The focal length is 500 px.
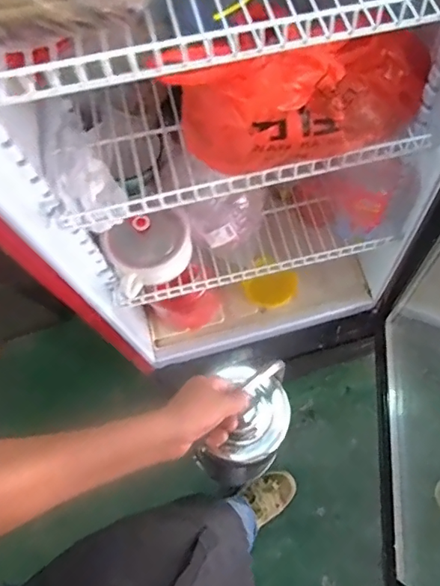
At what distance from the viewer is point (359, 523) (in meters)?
1.38

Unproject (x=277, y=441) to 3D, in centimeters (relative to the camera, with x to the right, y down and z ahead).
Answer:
(8.8, 21.5, 73.4)

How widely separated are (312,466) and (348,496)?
0.13 meters

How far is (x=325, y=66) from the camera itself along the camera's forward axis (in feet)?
1.55

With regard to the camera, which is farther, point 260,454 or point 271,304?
point 271,304

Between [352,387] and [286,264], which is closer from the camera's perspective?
[286,264]

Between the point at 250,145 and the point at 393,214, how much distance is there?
1.367ft

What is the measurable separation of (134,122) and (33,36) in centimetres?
32.7

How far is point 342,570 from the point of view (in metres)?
1.36

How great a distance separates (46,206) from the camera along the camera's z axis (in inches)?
25.22

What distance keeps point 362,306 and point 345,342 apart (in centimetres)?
10.2

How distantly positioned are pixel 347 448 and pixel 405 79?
1150mm

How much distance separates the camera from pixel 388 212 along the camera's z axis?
0.85 meters

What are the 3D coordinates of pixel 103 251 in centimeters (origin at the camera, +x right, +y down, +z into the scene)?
(-18.4, -6.9, 83.4)

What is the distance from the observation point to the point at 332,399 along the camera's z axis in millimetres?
1520

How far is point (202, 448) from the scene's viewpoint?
74.5 cm

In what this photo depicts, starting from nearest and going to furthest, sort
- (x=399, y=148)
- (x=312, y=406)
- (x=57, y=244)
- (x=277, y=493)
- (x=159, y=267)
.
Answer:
(x=399, y=148) < (x=57, y=244) < (x=159, y=267) < (x=277, y=493) < (x=312, y=406)

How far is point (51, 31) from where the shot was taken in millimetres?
423

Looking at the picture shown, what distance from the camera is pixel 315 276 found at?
1.21 m

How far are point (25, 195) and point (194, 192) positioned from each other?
7.60 inches

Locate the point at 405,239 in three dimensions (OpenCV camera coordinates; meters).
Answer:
(0.336, -0.097, 0.857)

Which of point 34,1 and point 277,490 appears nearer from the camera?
point 34,1

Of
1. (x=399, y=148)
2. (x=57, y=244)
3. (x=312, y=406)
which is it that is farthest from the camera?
(x=312, y=406)
